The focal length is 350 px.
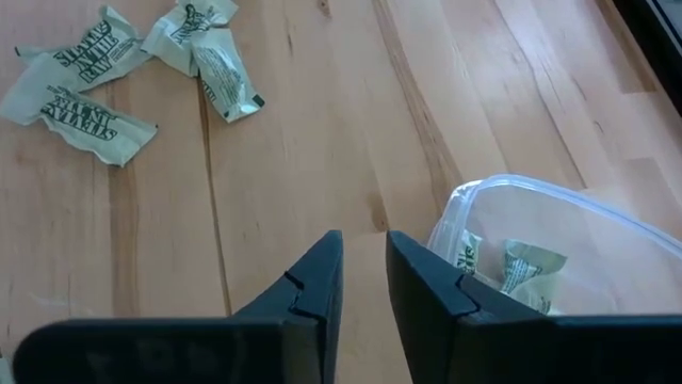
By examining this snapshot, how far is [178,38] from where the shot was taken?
181mm

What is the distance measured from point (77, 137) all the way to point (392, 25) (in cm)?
19.6

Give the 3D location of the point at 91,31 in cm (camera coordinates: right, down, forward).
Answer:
(-12.0, -7.6, 16.6)

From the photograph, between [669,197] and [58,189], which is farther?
[669,197]

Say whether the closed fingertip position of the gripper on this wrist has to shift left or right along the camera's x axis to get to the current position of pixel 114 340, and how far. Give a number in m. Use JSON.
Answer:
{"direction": "left", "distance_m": 0.032}

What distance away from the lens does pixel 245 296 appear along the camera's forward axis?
0.511ft

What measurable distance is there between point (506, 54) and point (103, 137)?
10.27 inches

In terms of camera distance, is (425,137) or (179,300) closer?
(179,300)

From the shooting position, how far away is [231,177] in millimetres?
173

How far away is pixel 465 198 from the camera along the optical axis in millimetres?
151

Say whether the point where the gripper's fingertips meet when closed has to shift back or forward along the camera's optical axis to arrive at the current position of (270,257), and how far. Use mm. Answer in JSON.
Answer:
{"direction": "forward", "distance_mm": 55}

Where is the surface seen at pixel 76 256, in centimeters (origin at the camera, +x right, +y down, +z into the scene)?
(-11.1, 2.8, 14.6)

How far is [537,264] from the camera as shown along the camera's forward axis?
182mm

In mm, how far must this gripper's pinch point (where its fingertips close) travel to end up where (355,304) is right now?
67

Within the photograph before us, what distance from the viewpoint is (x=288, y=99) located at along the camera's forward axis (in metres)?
0.20

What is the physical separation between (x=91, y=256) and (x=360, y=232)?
12.2cm

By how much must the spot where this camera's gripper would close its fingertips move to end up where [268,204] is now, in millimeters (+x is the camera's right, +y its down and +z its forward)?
(-46, -11, 64)

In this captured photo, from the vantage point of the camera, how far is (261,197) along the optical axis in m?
0.17

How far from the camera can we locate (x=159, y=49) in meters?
0.18

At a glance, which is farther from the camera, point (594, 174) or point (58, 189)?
point (594, 174)

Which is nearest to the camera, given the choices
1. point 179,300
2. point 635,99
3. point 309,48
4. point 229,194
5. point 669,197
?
point 179,300

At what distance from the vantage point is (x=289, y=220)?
0.567 ft

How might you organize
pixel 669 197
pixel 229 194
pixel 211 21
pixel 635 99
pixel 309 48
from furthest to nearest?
pixel 635 99
pixel 669 197
pixel 309 48
pixel 211 21
pixel 229 194

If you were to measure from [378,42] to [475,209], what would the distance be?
0.12 metres

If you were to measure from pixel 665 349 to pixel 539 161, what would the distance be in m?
0.21

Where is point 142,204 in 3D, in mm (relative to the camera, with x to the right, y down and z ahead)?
(-91, 7, 159)

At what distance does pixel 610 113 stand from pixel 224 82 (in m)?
0.27
